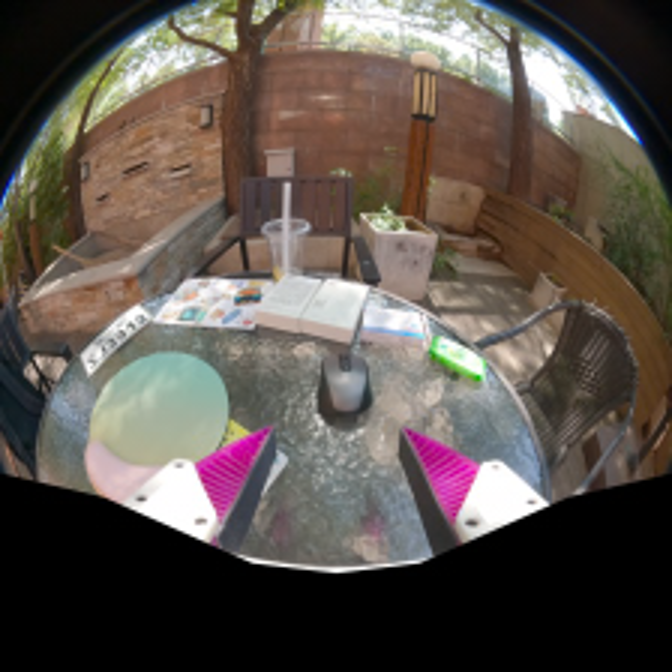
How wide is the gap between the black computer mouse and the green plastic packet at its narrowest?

10.7 cm.

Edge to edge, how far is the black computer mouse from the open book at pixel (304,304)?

4.7 cm.

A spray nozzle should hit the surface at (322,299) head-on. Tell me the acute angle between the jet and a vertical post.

0 deg.

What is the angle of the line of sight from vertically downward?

48 deg.

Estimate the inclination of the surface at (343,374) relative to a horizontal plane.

5 deg.

